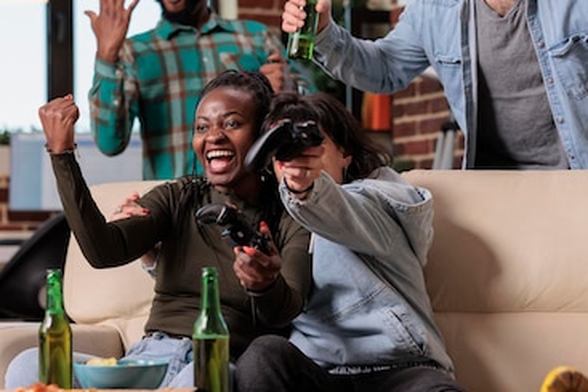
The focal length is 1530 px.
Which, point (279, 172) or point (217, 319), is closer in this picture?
point (217, 319)

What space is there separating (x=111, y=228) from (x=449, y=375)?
683 millimetres

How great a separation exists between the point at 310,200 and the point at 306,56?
2.44 ft

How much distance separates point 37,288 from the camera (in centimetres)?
467

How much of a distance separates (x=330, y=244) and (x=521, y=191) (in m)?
0.45

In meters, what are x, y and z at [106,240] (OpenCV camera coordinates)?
(-0.35, 0.08, 2.84)

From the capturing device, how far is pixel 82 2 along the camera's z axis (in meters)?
6.58

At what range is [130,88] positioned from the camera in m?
3.81

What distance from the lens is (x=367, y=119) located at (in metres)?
6.10

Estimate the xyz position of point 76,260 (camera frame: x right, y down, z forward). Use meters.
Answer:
(-0.47, 0.14, 3.31)

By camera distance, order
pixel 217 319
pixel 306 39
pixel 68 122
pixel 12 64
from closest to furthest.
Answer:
pixel 217 319, pixel 68 122, pixel 306 39, pixel 12 64

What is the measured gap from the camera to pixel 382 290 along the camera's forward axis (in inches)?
111

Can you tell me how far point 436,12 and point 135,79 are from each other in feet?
2.76

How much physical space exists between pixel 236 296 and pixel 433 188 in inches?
19.9

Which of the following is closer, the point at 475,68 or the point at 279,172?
the point at 279,172

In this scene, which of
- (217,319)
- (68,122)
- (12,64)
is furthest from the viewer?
(12,64)

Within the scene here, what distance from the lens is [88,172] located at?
571 cm

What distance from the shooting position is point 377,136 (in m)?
6.15

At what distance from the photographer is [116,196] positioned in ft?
10.9

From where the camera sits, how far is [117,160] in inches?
229

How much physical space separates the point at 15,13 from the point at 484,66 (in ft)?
11.7

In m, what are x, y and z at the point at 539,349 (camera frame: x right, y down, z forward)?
(0.47, 0.30, 2.97)
